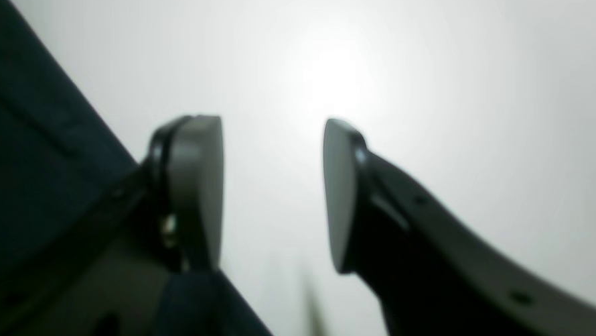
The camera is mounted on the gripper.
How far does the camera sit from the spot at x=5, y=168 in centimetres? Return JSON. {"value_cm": 18.5}
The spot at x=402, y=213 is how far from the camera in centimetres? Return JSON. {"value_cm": 7.8}
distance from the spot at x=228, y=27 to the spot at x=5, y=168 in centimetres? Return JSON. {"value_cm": 14.4}
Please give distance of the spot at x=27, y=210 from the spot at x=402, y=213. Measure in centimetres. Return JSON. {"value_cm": 19.2}
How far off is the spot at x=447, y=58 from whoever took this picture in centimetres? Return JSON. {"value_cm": 20.0}
